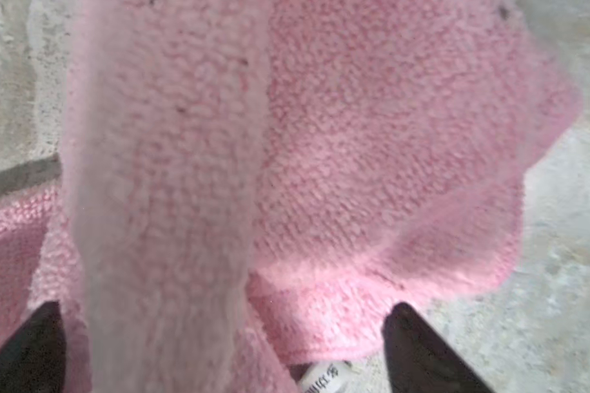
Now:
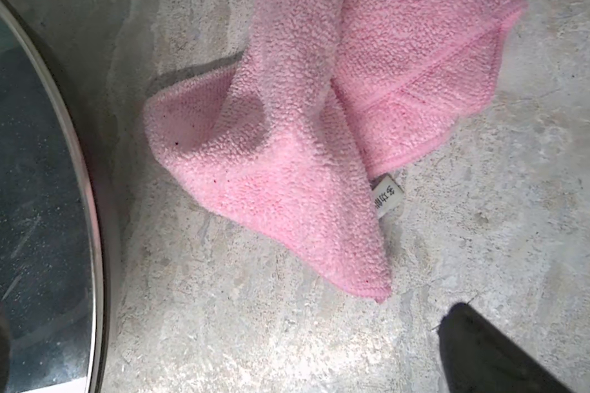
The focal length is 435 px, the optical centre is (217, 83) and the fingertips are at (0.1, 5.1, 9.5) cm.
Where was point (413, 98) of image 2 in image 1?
[384, 282]
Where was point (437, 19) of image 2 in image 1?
[438, 148]
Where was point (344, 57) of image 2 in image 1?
[261, 227]
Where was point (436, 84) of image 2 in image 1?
[426, 258]
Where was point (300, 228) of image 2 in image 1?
out of view
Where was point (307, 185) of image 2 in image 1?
out of view
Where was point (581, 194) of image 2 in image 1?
out of view
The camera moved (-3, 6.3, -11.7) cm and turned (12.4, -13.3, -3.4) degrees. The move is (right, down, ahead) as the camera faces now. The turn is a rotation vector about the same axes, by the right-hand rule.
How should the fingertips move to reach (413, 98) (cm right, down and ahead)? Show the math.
In image 1: (384, 282)
Lens distortion: small
With the camera's turn undone = (384, 282) rotated by (-12.4, 13.3, 3.4) degrees = (533, 468)
Shift in y = 468 - 98 = 370 px
Pixels from centre = 468 - 83 = 385 px
Depth = (focal length · move down - pixels from centre · move ahead) / shift = (435 · 6.3 - 385 · (-11.7)) / 370 = (2740.5 - (-4504.5)) / 370 = 7245 / 370 = 19.6 cm
Right of the camera = (x - centre x) · depth / focal length = (413 - 217) · 19.6 / 435 = 8.8 cm
Down from the camera = (y - centre y) · depth / focal length = (98 - 83) · 19.6 / 435 = 0.7 cm
From the fingertips = (right, down, depth) - fingertips = (8.8, 0.7, 19.6) - (0.1, 5.1, 9.5) = (8.7, -4.4, 10.1) cm
If I closed now, would that point be between the fingertips? no
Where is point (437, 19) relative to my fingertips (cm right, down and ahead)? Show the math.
In image 1: (438, 148)
Lens distortion: small
With the camera's turn undone = (438, 148) rotated by (-12.4, 13.3, 3.4) degrees = (599, 291)
Shift in y = 291 - 19 = 272 px
Pixels from centre = 291 - 83 = 208 px
Depth = (focal length · move down - pixels from centre · move ahead) / shift = (435 · 6.3 - 208 · (-11.7)) / 272 = (2740.5 - (-2433.6)) / 272 = 5174.1 / 272 = 19.0 cm
Right of the camera ≈ 9.6 cm
Down from the camera ≈ -2.6 cm
From the fingertips = (right, down, depth) - fingertips = (9.6, -2.6, 19.0) - (0.1, 5.1, 9.5) = (9.5, -7.7, 9.5) cm
If I closed now, would that point be between the fingertips? no
